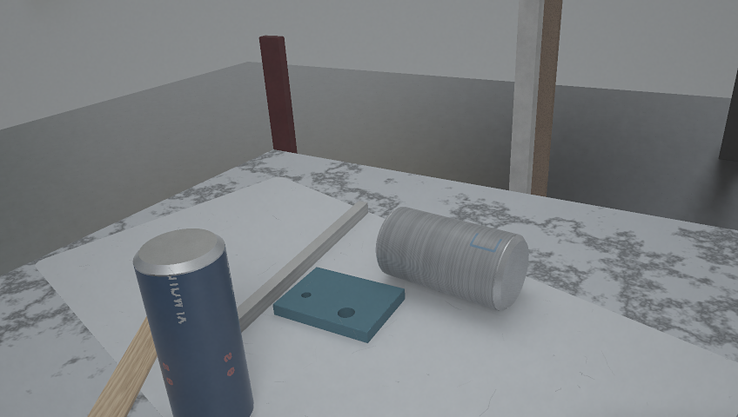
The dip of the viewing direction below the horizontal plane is 25°.
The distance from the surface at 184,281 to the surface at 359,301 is 0.200 metres.
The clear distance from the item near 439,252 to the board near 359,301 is 0.011 metres.
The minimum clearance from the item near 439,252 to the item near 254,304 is 0.075 metres.
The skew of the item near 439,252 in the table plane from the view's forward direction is 53°.
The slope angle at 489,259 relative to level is 47°.
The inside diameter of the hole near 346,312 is 0.015 metres.
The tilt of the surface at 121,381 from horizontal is 0°.
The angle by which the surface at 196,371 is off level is 90°.
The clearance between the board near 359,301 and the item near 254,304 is 0.011 metres.
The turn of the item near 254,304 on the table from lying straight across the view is 64°.
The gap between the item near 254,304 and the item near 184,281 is 0.045 metres.
